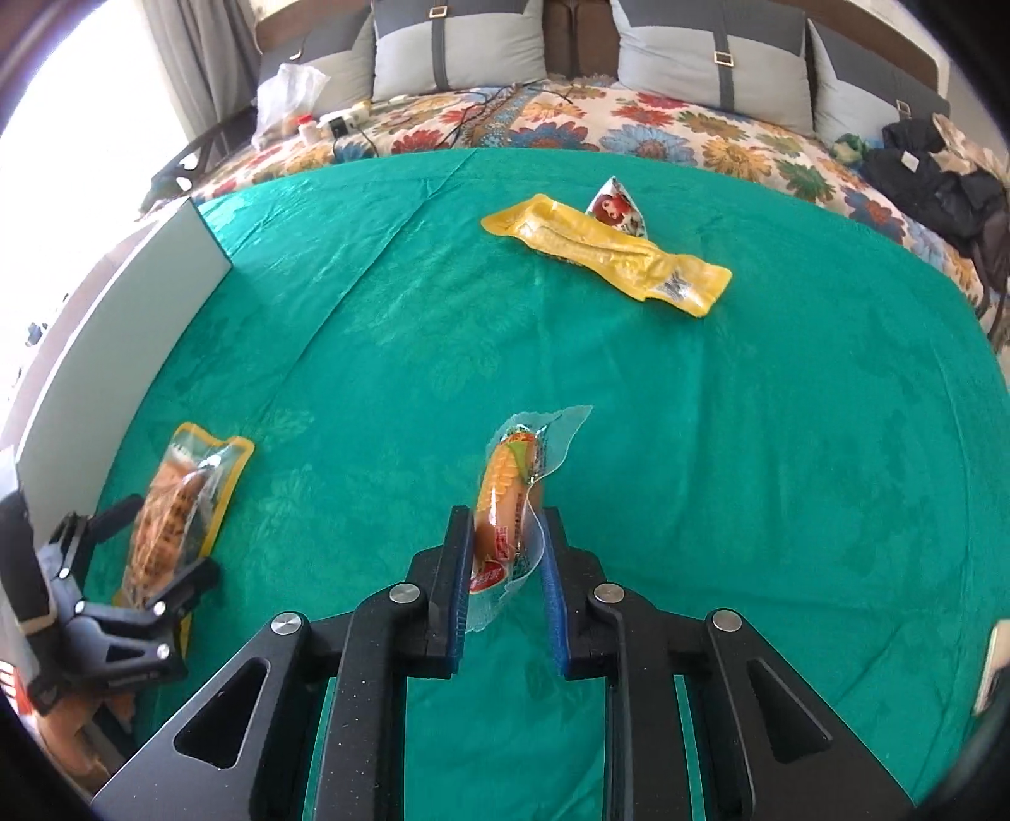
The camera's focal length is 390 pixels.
the orange sausage stick at (510,474) z distance from camera (centimeters): 12.5
the orange sausage stick at (510,474) aperture needed (centimeters): 1.6
distance from camera to the green cloth (centimeters): 15.4
depth at the long yellow pouch at (632,263) (centimeters): 21.1
